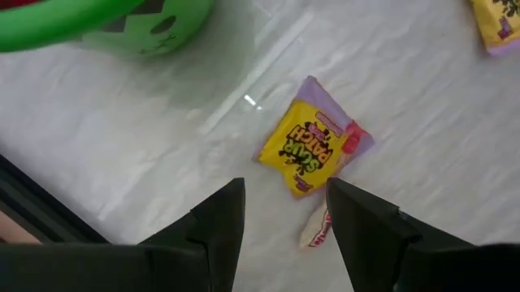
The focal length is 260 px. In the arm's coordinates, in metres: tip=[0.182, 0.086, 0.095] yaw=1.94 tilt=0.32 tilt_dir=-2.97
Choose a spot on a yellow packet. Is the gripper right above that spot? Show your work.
Yellow packet: at (502, 27)
Where the gripper would land: (267, 168)
Error right in the image: about 0.175 m
Error up in the image: about 0.106 m
Image right, in the arm's axes = (cos(yaw), sin(yaw)) = (cos(1.94), sin(1.94)) = (-0.361, 0.933)
Image up, in the arm's axes = (-sin(yaw), cos(yaw)) = (-0.933, -0.361)
Move = error right * image right + error up * image up = 0.175 * (-0.361, 0.933) + 0.106 * (-0.933, -0.361) = (-0.162, 0.125) m
New position = tip + move = (0.182, 0.086) + (-0.162, 0.125) = (0.020, 0.211) m
Length of the move = sqrt((-0.162)^2 + 0.125^2) = 0.205 m
Lined up (within 0.02 m)? 0.205 >= 0.02, so no
